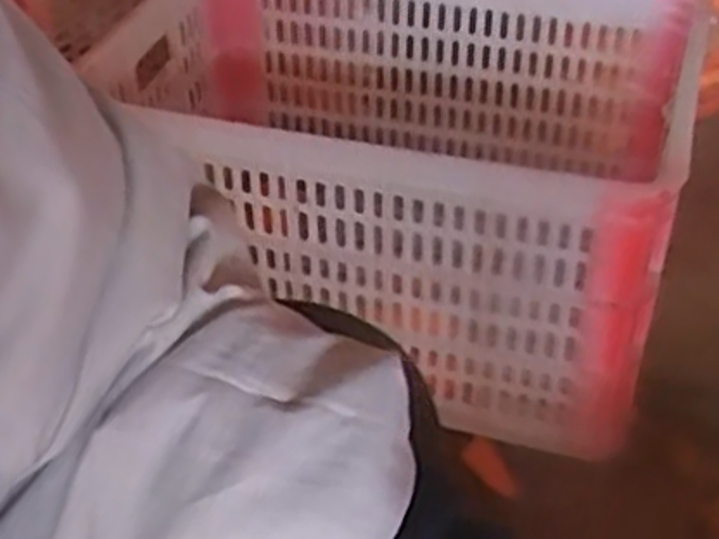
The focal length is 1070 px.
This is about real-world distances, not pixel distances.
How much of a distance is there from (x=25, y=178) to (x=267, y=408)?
89 millimetres

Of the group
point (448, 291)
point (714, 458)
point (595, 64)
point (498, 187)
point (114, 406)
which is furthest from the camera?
point (595, 64)

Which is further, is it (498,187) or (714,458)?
(714,458)

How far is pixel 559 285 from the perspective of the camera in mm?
834

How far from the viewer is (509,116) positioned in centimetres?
114.2

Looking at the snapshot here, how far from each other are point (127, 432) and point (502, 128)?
92.9cm

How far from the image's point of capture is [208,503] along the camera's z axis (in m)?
0.27

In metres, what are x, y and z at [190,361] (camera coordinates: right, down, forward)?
(-0.045, 0.025, 0.285)

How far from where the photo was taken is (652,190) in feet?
2.56

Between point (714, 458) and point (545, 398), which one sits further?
point (714, 458)

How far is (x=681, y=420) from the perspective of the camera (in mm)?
1042

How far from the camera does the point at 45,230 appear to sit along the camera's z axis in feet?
0.77

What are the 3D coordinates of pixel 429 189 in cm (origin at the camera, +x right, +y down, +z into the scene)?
(5.4, -6.2, 82.7)

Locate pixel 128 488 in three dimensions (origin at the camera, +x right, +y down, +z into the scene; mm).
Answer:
(-58, 55, 270)

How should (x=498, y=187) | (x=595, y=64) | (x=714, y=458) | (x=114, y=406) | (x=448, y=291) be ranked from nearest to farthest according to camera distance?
(x=114, y=406), (x=498, y=187), (x=448, y=291), (x=714, y=458), (x=595, y=64)

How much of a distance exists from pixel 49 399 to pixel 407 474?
0.311 ft

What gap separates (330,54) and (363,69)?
0.04 m

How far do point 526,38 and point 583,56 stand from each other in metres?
0.06

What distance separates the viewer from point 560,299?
0.84 m

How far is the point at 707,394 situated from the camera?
1.01 metres

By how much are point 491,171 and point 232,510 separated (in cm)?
56.3

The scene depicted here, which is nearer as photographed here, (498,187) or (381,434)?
(381,434)

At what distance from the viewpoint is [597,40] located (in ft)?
3.66
